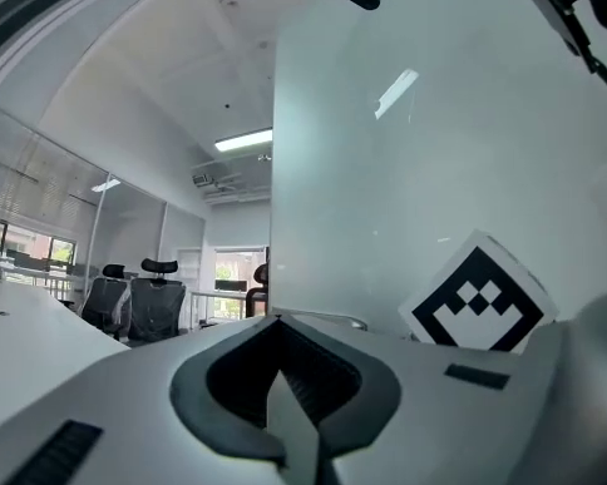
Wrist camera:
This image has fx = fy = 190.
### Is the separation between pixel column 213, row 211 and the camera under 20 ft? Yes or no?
yes

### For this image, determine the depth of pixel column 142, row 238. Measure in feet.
about 8.1 ft

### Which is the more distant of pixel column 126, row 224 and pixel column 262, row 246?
pixel column 262, row 246

